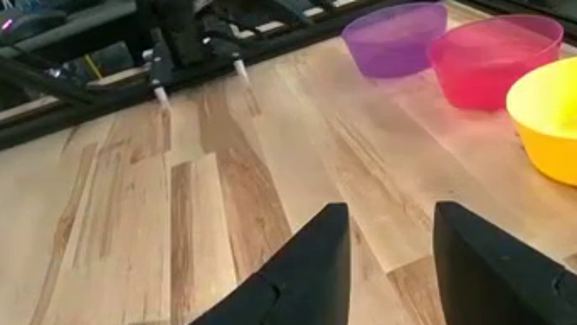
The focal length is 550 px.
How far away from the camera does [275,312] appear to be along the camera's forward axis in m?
0.065

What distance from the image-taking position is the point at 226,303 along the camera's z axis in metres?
0.069

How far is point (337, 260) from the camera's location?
8.2 centimetres

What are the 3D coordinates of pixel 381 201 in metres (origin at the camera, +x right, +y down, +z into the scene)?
(0.067, 0.028, 0.395)

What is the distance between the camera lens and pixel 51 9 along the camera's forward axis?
1123 mm

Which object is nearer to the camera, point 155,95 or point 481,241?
point 481,241

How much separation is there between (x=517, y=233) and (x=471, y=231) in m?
0.261

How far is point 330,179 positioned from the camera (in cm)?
44.0

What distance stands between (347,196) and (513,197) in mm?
121

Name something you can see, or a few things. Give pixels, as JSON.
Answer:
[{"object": "pink bowl", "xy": [492, 61]}]

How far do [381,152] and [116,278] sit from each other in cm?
22.2

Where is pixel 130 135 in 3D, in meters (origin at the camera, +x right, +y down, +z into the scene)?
(-0.179, -0.032, 0.653)

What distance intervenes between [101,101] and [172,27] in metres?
0.133

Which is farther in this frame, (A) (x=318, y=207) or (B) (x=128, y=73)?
(B) (x=128, y=73)

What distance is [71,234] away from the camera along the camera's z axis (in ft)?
1.610

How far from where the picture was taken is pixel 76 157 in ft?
2.109

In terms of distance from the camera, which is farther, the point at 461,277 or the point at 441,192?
the point at 441,192

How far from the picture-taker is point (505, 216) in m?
0.338
